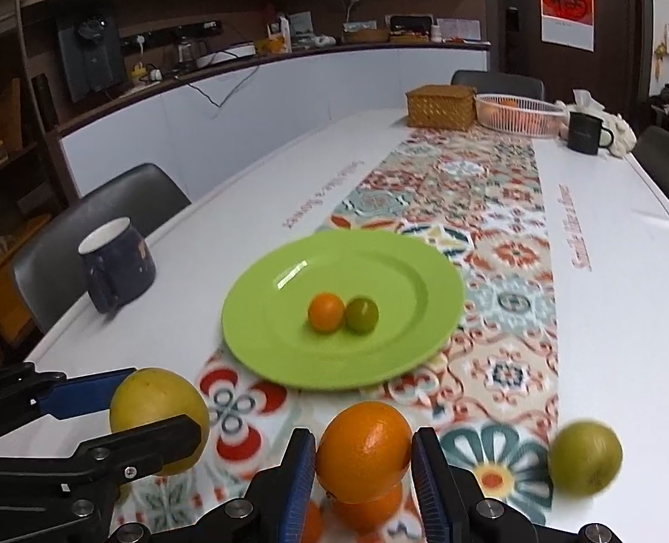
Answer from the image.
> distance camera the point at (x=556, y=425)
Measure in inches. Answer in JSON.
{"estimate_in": 8.3}
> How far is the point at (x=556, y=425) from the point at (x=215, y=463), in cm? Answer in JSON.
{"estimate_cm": 24.5}
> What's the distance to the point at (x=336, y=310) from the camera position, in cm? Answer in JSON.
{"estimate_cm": 30.3}
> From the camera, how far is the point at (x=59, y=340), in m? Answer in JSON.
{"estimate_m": 0.383}
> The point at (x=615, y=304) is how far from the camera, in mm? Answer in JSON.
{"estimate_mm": 299}
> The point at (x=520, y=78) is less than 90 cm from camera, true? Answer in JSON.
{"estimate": false}
